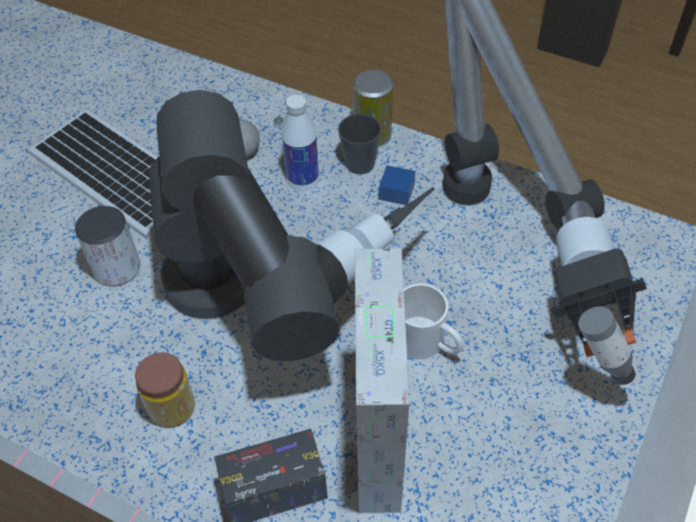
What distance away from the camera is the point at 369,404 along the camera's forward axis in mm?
868

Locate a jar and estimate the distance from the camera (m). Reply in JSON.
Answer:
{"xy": [164, 389], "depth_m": 1.106}

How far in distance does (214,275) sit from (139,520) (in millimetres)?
498

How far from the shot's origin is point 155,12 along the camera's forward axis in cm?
279.2

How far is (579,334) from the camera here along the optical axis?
1.129m

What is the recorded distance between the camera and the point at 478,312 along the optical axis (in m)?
1.283

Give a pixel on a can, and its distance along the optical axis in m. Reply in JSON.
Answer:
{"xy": [108, 244], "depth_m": 1.247}

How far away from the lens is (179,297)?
1268 millimetres

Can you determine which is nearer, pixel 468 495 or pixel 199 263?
pixel 468 495

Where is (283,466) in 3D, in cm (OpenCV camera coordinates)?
(-8.0, 25.3, 106.0)

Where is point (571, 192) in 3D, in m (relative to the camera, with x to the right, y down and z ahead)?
(0.330, -0.101, 1.275)

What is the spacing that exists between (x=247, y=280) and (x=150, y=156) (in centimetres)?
49.7

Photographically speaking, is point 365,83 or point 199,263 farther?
point 365,83

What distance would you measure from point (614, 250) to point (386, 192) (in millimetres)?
390

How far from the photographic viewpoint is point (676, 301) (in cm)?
128.8

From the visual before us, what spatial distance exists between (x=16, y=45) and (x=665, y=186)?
1.629 m

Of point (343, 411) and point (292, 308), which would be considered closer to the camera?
point (292, 308)

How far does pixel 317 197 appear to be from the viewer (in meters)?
1.427

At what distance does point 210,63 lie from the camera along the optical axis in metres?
1.636
